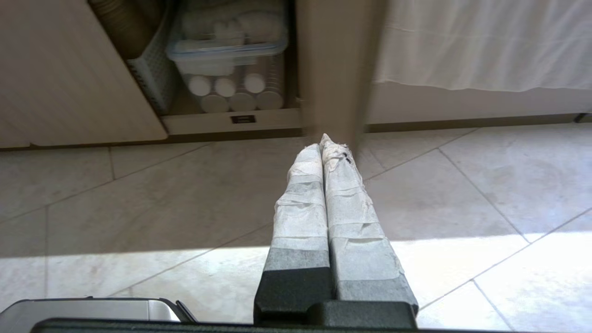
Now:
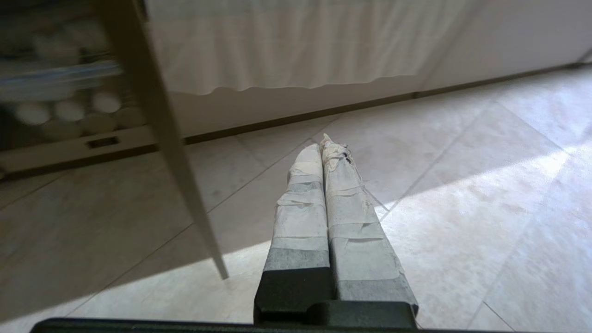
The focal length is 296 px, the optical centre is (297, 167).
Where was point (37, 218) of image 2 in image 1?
[182, 175]
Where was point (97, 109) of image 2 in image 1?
[246, 88]
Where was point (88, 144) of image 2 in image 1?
[232, 119]
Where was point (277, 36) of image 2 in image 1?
[428, 26]
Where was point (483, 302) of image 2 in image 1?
out of view
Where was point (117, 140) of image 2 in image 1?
[254, 120]
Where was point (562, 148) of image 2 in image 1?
out of view
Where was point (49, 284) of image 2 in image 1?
[180, 230]
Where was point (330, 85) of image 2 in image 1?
[473, 91]
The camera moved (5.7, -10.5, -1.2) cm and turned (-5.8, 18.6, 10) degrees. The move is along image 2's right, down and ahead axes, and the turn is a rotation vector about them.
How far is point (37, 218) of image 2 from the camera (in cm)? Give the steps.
In image 1: (182, 175)
Lens distortion: small
With the camera's turn undone = (182, 175) rotated by (5.8, -18.6, -10) degrees = (52, 177)
Parallax in y = 177 − 218 = -41 px
Pixels from centre = 177 − 167 = 10 px
Depth = (focal length × move down − pixels from centre × move ahead) ÷ parallax = (296 × (-10.5) − 10 × (-1.2)) ÷ (-41) = (-3108 − (-12)) ÷ (-41) = -3096 ÷ (-41) = 75.5 cm
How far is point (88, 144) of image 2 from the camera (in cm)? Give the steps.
In image 1: (232, 119)
Lens distortion: small
With the camera's turn undone = (232, 119) rotated by (5.8, -18.6, -10) degrees = (105, 102)
Parallax in y = 102 − 144 = -42 px
Pixels from centre = 102 − 167 = -65 px
Depth = (focal length × move down − pixels from centre × move ahead) ÷ parallax = (296 × (-10.5) − (-65) × (-1.2)) ÷ (-42) = (-3108 − 78) ÷ (-42) = -3186 ÷ (-42) = 75.9 cm
